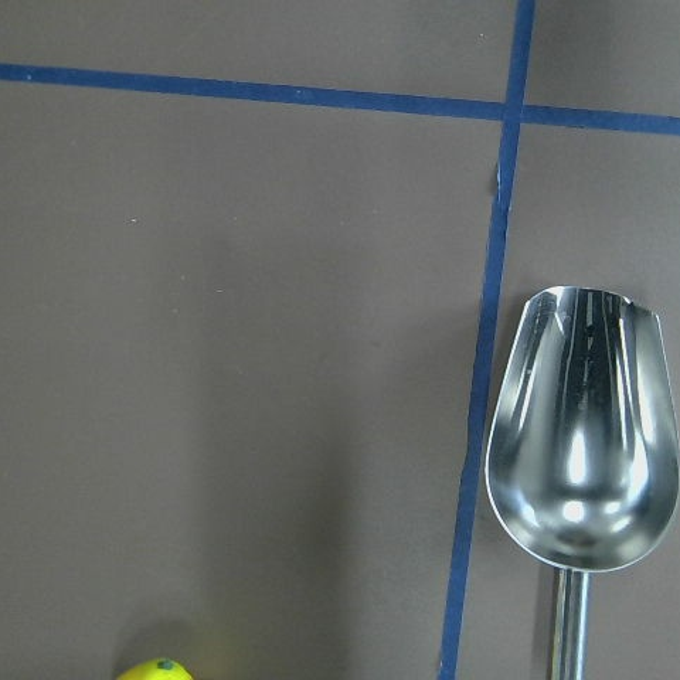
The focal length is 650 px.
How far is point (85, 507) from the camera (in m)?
0.400
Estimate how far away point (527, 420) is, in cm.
35.8
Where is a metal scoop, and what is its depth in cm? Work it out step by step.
Location: (582, 446)
Edge pixels: (486, 483), (679, 483)
Apparent size = 679 − 486 = 193 px
Actual size ≈ 9.9 cm
Depth = focal length × actual size / apparent size = 650 × 9.9 / 193 = 33.3 cm
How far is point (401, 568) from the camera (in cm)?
38.6
